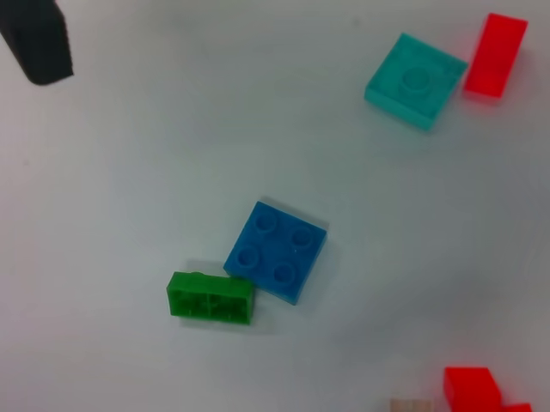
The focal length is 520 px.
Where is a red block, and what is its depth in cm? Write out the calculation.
Location: (495, 56)
Edge pixels: (477, 49), (513, 61)
Size in the image = √((513 − 477)² + (61 − 49)²) = 38 px
Physical size ≈ 1.5 cm
Distance = focal length × physical size / size in the image = 520 × 1.5 / 38 = 20.5 cm
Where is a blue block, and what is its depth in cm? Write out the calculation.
Location: (278, 246)
Edge pixels: (240, 235), (311, 268)
Size in the image = √((311 − 240)² + (268 − 235)²) = 78 px
Physical size ≈ 3.0 cm
Distance = focal length × physical size / size in the image = 520 × 3.0 / 78 = 20.0 cm
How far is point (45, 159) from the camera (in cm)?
23.1
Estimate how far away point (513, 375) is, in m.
0.19
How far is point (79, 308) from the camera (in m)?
0.21
